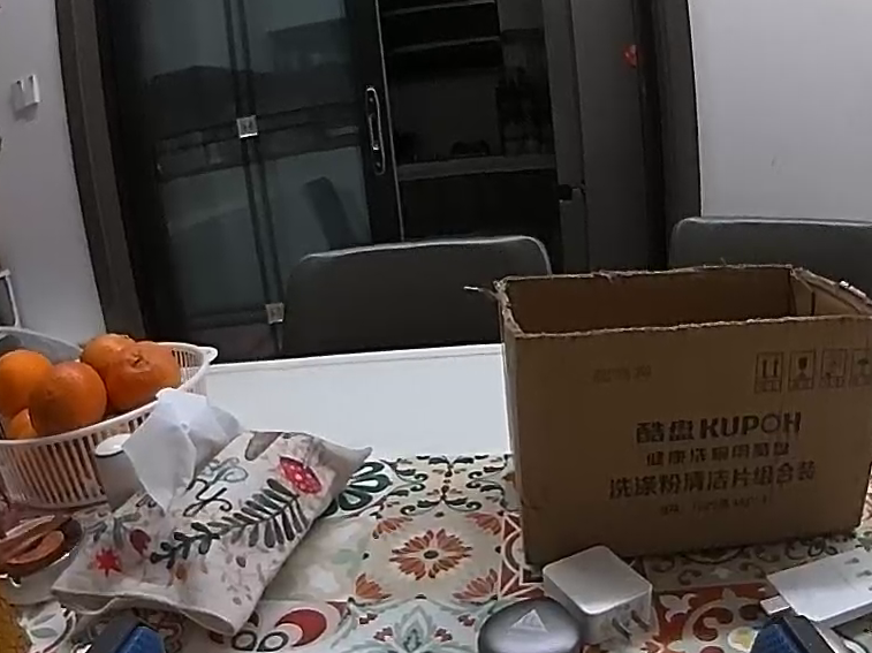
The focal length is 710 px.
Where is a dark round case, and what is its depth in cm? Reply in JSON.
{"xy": [531, 644], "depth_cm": 33.9}
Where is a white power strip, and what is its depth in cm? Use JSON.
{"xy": [842, 592], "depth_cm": 35.0}
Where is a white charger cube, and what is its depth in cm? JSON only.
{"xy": [600, 590], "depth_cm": 37.7}
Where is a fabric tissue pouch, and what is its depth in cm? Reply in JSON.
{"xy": [214, 526], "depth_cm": 40.9}
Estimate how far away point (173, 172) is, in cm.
171.3
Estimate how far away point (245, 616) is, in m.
0.378
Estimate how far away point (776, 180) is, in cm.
148.7
